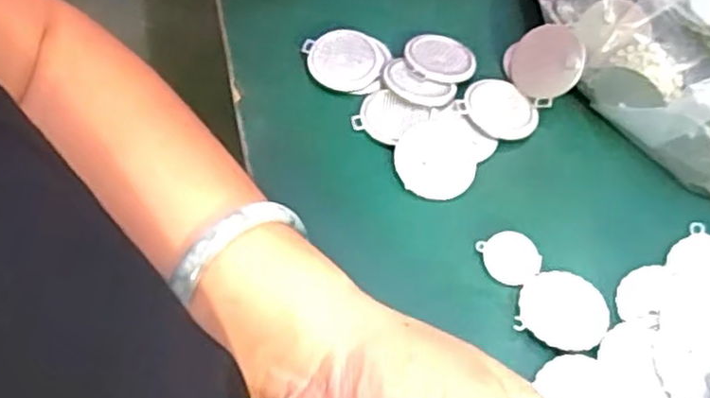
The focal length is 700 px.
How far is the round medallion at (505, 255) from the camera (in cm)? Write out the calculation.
Opposite edges: (497, 232), (524, 285)
Real size ≈ 2.8 cm
Size in the image = √((524 - 497)² + (285 - 232)²) = 59 px
Depth = focal length · real size / size in the image = 700 · 2.8 / 59 = 33.2 cm
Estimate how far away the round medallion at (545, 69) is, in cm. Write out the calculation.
Opposite edges: (515, 87), (579, 39)
Real size ≈ 4.3 cm
Size in the image = √((579 - 515)² + (87 - 39)²) = 80 px
Depth = focal length · real size / size in the image = 700 · 4.3 / 80 = 37.6 cm
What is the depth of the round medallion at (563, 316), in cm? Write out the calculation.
Opposite edges: (517, 313), (610, 313)
Real size ≈ 4.1 cm
Size in the image = 610 - 517 = 93 px
Depth = focal length · real size / size in the image = 700 · 4.1 / 93 = 30.9 cm
